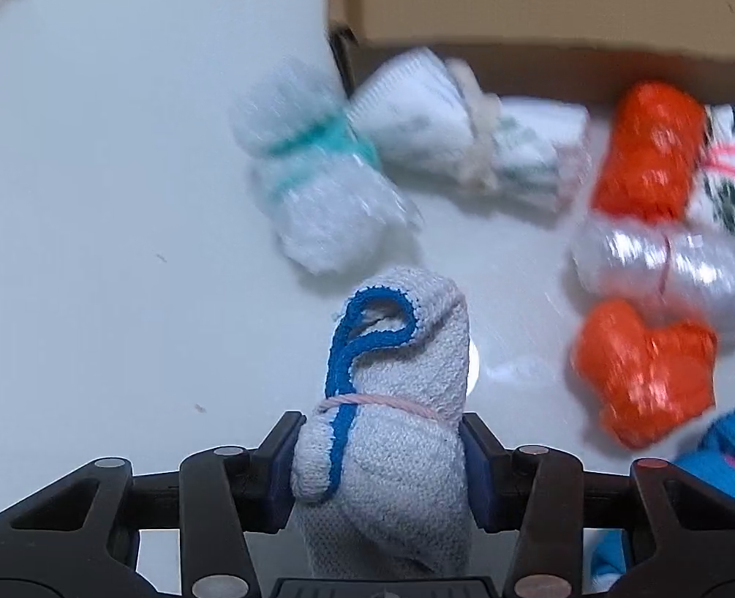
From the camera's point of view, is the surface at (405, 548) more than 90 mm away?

yes

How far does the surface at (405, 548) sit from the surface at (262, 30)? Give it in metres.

0.244

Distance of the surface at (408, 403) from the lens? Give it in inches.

5.1

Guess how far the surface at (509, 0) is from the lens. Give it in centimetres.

24.0

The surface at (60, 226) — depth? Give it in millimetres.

232

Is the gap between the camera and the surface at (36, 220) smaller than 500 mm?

yes

